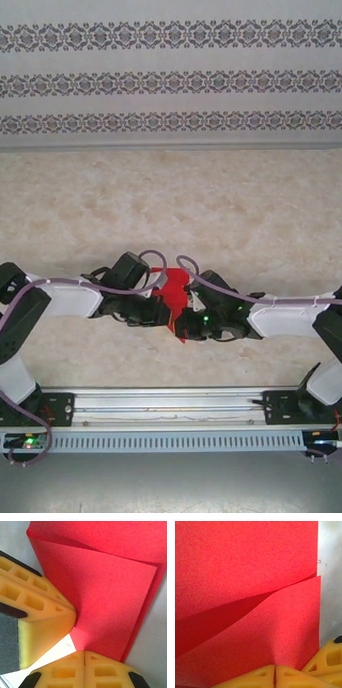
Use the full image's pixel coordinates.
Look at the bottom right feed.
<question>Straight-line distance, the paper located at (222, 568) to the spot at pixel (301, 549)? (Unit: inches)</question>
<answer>1.7 in</answer>
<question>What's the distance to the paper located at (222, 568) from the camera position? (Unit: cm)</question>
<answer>6.4 cm</answer>
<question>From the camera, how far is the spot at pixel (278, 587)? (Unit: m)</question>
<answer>0.082 m</answer>
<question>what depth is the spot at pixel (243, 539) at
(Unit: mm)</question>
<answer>67 mm</answer>
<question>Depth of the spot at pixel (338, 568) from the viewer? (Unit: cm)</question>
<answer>11.4 cm</answer>
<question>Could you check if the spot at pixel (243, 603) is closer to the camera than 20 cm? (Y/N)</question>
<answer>Y</answer>
